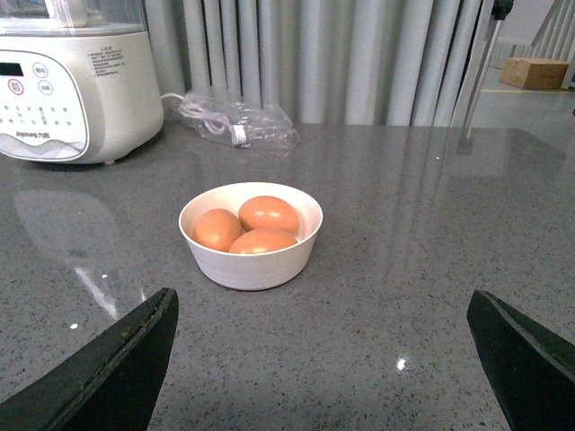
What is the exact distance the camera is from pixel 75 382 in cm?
6.3

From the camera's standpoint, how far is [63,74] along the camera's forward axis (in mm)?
411

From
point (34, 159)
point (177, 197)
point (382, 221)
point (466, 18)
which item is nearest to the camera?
point (382, 221)

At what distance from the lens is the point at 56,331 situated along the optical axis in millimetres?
250

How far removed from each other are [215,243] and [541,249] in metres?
0.310

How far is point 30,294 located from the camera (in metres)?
0.283

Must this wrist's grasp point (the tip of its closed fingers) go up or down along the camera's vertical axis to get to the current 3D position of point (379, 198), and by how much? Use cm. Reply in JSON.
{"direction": "up", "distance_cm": 4.8}

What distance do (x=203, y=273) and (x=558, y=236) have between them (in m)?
0.356

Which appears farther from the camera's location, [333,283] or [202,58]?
[202,58]

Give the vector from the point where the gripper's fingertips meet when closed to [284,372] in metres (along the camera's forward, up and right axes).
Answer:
(0.125, -0.074, -0.010)

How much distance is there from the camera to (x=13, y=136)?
0.453 meters

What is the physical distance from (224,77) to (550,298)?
60.8 centimetres

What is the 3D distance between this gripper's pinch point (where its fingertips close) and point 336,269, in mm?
216

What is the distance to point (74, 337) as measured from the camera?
0.809 feet

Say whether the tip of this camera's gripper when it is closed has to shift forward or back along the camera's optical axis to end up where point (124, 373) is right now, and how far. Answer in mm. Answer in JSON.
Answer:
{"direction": "back", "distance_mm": 27}

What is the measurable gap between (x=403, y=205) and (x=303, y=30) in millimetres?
404

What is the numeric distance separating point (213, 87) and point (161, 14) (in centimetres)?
14.3

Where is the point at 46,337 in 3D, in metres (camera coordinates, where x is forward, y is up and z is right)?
(0.246, -0.082, -0.168)

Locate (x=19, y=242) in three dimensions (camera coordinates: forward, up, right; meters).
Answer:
(0.343, -0.022, -0.261)

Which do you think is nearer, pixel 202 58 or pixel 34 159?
pixel 34 159

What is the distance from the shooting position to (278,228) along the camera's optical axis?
31.7 centimetres

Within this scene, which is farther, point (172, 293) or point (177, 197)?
point (177, 197)

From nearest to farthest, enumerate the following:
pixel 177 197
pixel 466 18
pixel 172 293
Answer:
pixel 172 293 < pixel 177 197 < pixel 466 18

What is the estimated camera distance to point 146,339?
81 mm

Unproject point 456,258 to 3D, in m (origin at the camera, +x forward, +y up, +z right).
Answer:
(0.330, -0.036, 0.156)

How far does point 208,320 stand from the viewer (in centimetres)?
26.1

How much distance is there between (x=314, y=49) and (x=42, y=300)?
57.3 centimetres
